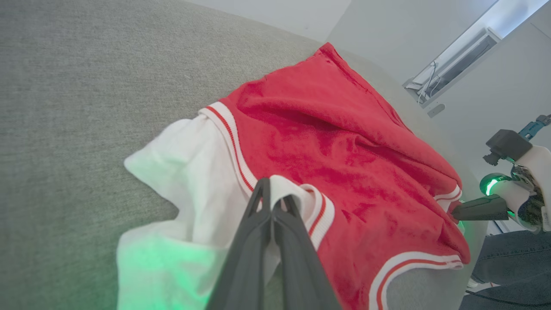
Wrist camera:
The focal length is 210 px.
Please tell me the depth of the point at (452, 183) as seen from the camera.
250 millimetres
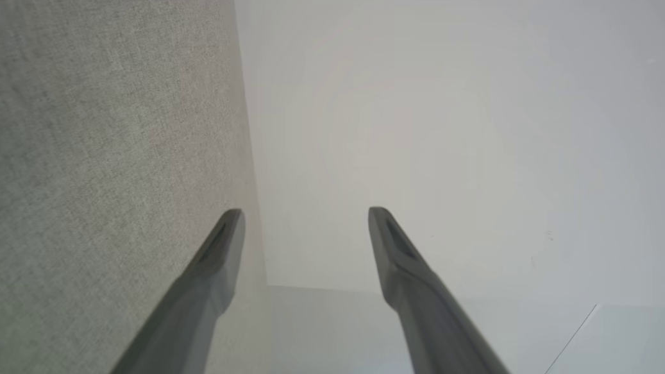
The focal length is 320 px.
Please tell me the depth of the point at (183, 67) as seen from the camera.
204 millimetres
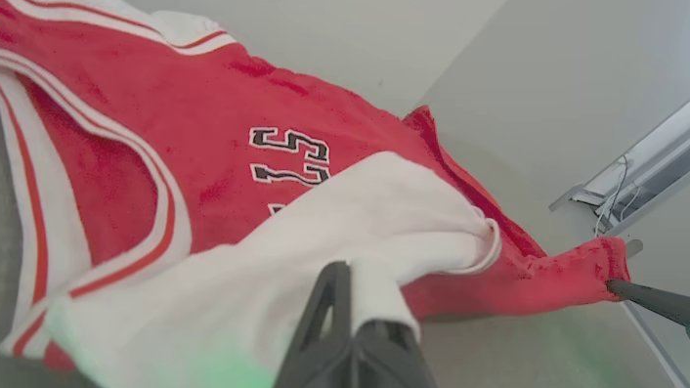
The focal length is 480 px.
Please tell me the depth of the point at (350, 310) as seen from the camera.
81 millimetres
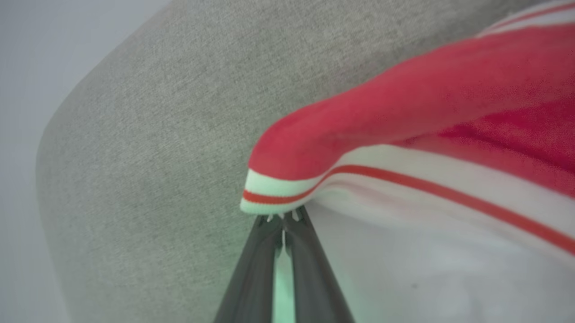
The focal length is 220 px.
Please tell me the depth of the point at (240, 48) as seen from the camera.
132 millimetres
